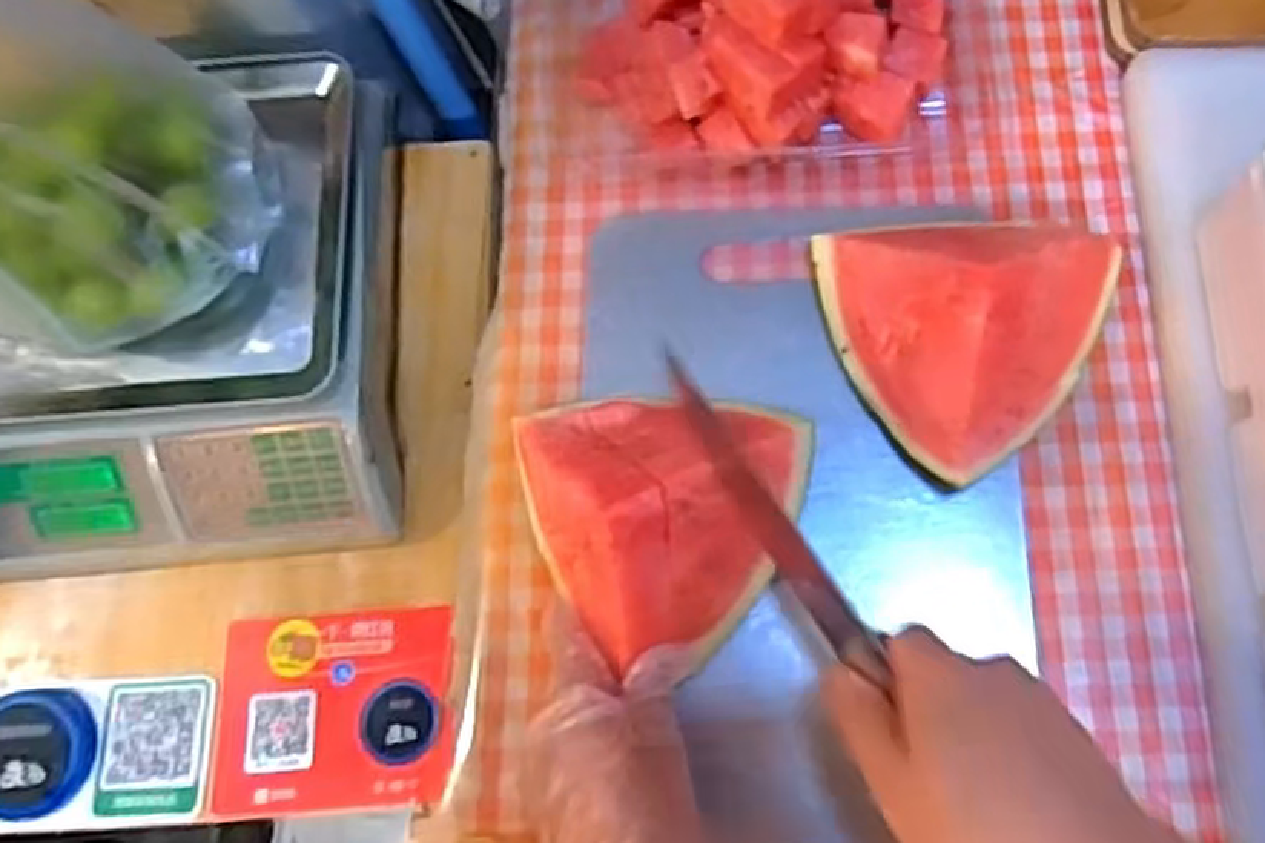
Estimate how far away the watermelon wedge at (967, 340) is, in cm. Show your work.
Opposite edges: (809, 266), (1123, 266)
Physical size ≈ 16.1 cm
Size in the image = 1123 - 809 = 314 px
Focal length ≈ 1140 px
Distance = focal length · physical size / size in the image = 1140 · 16.1 / 314 = 58.5 cm
